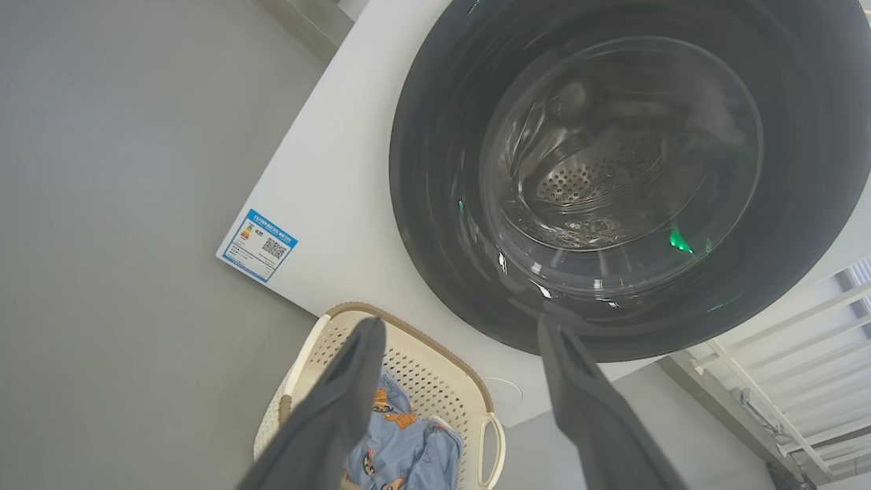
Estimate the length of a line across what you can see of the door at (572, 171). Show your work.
Real size ≈ 47.1 cm
Opposite edges: (388, 171), (869, 171)
Size in pixels = 869 - 388 = 481 px
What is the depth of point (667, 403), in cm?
145.0
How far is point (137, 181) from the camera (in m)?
0.538
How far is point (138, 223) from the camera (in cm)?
50.7
